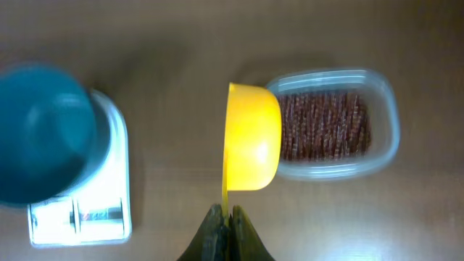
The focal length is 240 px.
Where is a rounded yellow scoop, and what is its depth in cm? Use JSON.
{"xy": [254, 119], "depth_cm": 10.5}
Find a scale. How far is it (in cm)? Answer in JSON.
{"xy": [81, 217], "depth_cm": 34.1}
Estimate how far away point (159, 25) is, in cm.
39.4
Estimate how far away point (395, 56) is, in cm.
35.6
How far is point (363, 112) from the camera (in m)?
0.309
